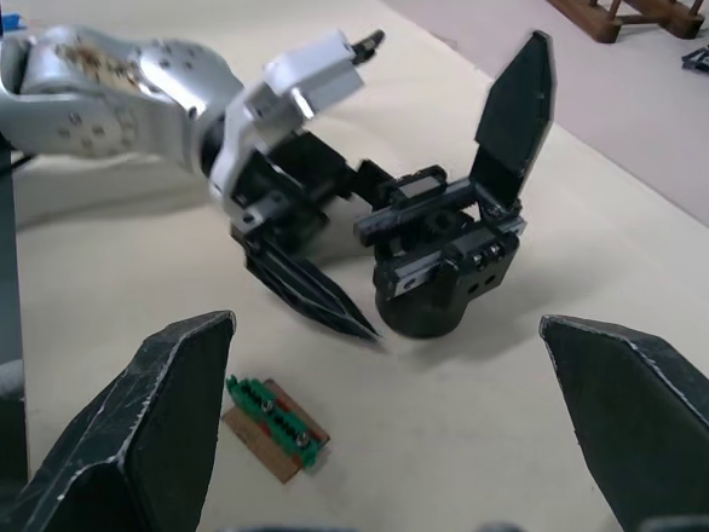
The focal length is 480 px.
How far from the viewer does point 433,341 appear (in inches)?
9.34

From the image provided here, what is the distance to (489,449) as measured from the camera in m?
0.199

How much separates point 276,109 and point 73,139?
130mm

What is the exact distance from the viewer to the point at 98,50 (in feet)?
0.822

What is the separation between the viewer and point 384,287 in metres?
0.208

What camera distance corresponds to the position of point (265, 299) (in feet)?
0.822

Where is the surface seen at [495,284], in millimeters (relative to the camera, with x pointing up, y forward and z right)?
(-9, 225, 68)

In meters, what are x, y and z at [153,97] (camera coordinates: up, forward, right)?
(0.089, 0.252, -0.106)

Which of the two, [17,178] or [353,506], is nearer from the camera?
[353,506]

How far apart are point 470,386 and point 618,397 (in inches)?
5.86

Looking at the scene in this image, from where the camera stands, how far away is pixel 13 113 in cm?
24.7

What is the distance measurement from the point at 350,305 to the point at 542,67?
0.438 feet

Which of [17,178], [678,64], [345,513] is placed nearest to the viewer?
[345,513]

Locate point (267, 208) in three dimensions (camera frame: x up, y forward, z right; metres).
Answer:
(0.028, 0.236, -0.042)

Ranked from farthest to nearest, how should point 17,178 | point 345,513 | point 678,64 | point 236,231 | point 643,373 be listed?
point 678,64
point 17,178
point 236,231
point 345,513
point 643,373

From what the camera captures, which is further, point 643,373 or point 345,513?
point 345,513

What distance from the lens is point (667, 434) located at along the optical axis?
65 mm

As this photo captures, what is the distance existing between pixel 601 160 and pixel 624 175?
0.022m

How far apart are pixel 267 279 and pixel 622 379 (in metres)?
0.189

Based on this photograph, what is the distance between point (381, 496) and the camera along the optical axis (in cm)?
18.5

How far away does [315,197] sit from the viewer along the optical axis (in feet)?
0.819

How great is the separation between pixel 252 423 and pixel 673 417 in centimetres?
17.1

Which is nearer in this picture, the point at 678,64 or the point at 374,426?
the point at 374,426
